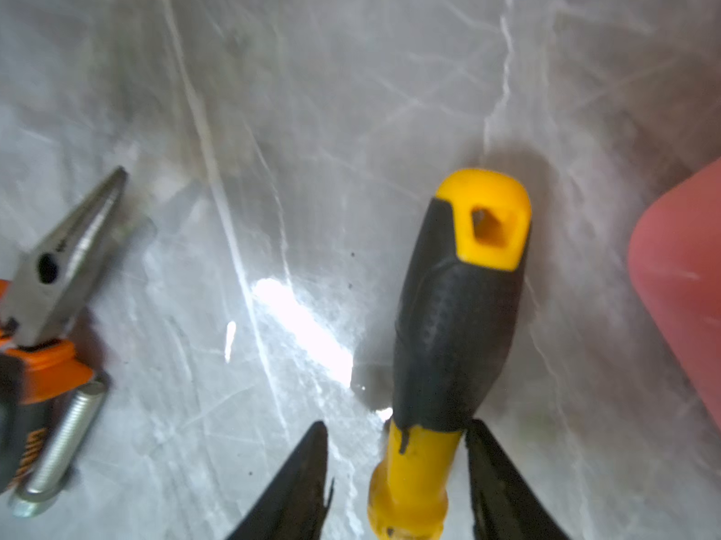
the depth move for the screwdriver at pixel [463, 281] to reach the pliers at pixel [28, 349], relative to the camera, is farther
Moving the pliers at pixel [28, 349] over to the screwdriver at pixel [463, 281] requires a horizontal shift in the frame to the right.
The vertical direction in the image that takes the gripper toward the pliers at pixel [28, 349] is up.
